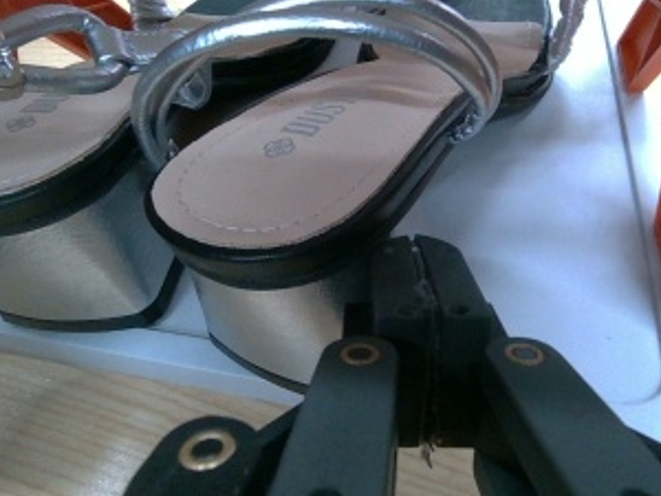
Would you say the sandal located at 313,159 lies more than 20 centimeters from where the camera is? no
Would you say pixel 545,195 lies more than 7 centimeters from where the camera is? yes
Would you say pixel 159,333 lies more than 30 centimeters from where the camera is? no
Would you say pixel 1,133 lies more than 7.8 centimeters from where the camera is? yes
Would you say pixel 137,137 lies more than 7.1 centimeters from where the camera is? yes
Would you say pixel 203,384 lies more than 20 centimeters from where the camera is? no
